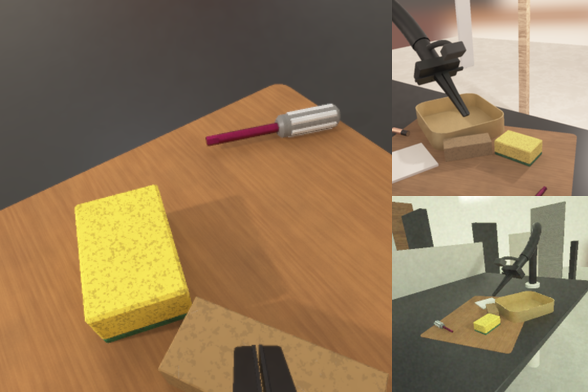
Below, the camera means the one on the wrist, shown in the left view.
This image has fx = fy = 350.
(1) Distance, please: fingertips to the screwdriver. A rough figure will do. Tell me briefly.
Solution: Around 9 in to the screwdriver.
